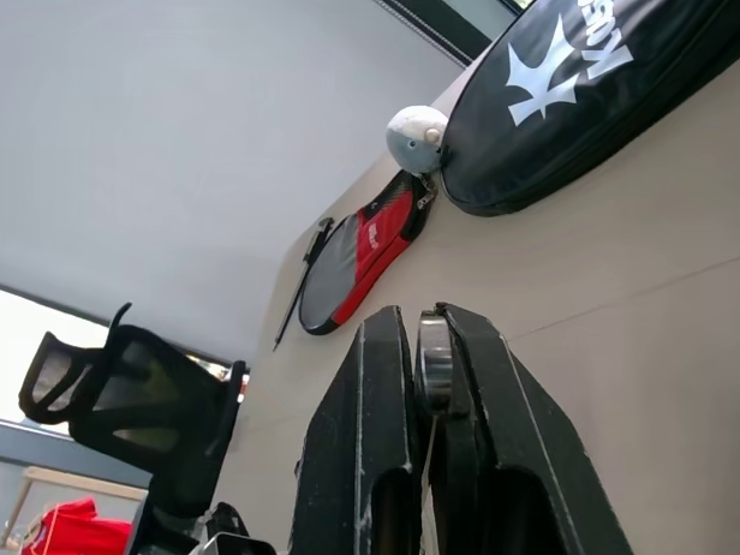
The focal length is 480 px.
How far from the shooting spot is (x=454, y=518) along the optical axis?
2.42 inches

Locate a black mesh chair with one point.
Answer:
(133, 413)

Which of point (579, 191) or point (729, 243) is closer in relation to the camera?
point (729, 243)

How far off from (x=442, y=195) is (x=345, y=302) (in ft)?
0.527

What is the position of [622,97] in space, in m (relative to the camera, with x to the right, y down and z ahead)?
(0.150, -0.107, 0.281)

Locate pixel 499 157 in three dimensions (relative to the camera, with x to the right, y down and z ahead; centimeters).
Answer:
(10.0, -9.2, 36.7)

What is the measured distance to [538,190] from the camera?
0.340 metres

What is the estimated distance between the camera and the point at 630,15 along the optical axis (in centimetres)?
28.6

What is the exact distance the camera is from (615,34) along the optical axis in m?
0.294

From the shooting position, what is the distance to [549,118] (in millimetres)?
327

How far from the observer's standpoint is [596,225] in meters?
0.282

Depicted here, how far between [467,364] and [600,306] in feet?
0.701

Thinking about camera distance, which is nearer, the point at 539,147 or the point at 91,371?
the point at 539,147

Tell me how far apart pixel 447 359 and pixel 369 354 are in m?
0.013

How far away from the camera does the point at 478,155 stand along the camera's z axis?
399 millimetres

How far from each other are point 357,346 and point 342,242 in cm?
55.8

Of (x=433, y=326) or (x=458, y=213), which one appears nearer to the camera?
(x=433, y=326)

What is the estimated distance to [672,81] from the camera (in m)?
0.264
